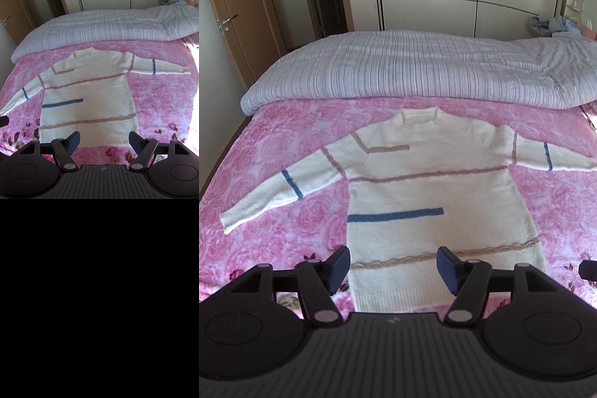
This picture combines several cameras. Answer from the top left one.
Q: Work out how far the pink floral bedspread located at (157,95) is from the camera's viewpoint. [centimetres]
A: 50 cm
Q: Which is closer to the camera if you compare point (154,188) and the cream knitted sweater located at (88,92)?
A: Point (154,188)
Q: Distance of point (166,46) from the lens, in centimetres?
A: 68 cm
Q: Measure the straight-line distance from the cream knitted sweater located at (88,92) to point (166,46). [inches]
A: 27 in
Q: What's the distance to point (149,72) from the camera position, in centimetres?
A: 57 cm
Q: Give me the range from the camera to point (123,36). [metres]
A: 0.72 m
